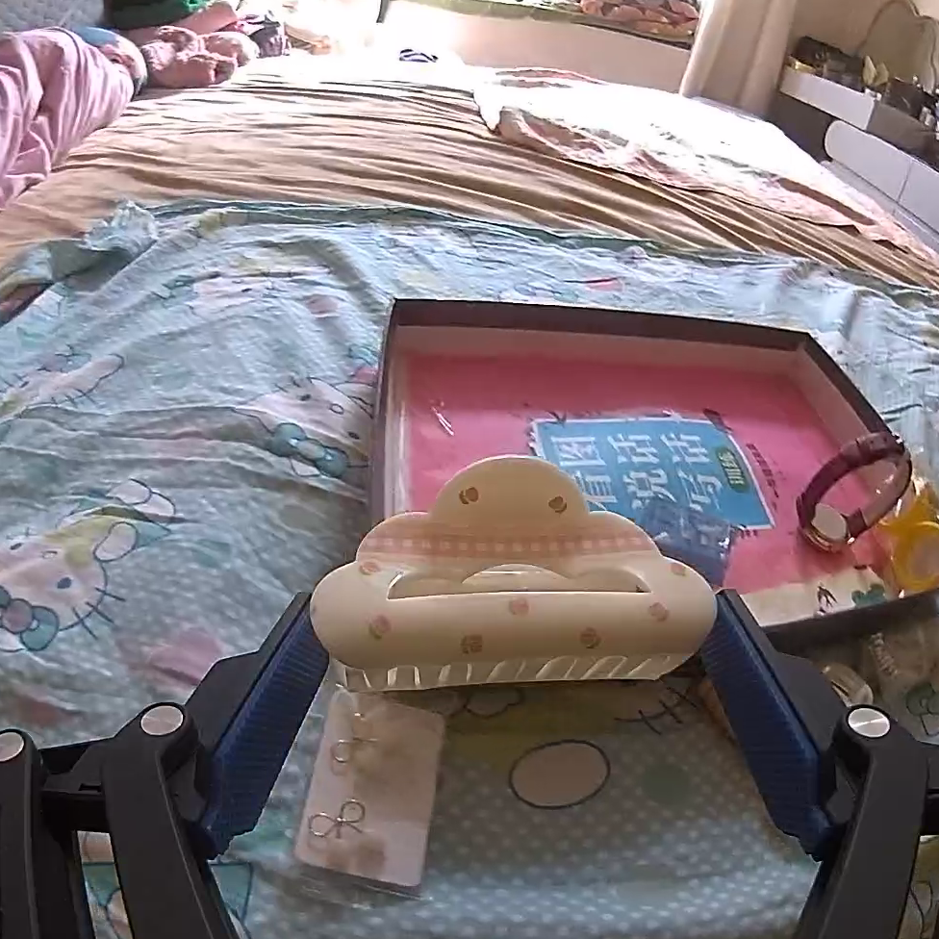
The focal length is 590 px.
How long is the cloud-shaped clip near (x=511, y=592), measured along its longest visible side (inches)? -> 2.8 inches.
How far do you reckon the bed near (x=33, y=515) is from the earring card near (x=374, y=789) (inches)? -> 8.7 inches.
